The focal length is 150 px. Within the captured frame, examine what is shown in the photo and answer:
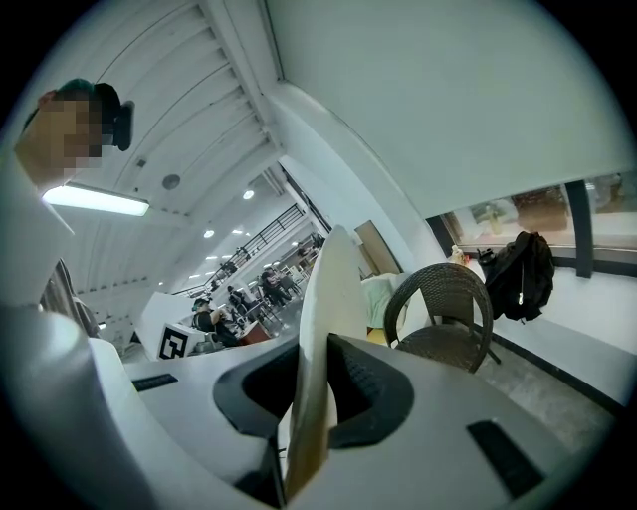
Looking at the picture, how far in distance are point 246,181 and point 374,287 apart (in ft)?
7.827

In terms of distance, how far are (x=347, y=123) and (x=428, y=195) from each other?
80.3 centimetres

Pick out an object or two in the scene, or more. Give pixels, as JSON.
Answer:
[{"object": "cushion", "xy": [332, 280]}]

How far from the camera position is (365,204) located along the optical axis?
118.4 cm

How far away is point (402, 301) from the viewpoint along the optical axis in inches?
29.61

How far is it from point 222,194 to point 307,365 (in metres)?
2.759

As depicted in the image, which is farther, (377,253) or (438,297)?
(377,253)

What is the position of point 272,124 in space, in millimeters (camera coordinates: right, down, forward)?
(-618, -1745, 1530)

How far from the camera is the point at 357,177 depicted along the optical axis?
987 millimetres

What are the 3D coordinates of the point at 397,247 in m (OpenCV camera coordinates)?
(0.641, -0.087, 1.158)

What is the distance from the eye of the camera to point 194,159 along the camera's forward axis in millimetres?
1361

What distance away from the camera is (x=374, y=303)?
1.195 metres

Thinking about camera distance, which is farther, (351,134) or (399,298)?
(351,134)

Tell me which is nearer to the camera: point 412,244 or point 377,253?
point 412,244

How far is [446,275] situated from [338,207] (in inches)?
63.47

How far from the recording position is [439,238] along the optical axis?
38.48 inches

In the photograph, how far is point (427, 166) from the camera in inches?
24.85

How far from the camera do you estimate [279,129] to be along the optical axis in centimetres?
163.5
